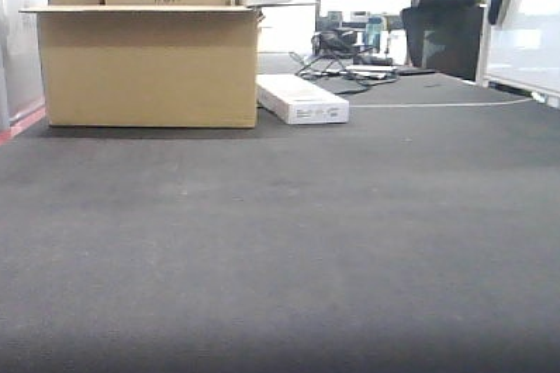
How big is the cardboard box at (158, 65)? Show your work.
Physical span ≈ 44.2 cm
Edge pixels: (40, 64), (254, 67)
Apparent span = √((254 − 40)² + (67 − 64)²) = 214 px
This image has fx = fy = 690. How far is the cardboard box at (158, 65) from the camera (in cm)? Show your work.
Depth = focal length × physical span / apparent span = 690 × 44.2 / 214 = 142.5 cm
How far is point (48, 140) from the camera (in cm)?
137.3
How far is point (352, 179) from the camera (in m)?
1.063
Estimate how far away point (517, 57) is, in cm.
203.7
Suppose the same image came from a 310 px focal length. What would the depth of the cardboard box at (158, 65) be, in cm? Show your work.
Depth = focal length × physical span / apparent span = 310 × 44.2 / 214 = 64.0 cm
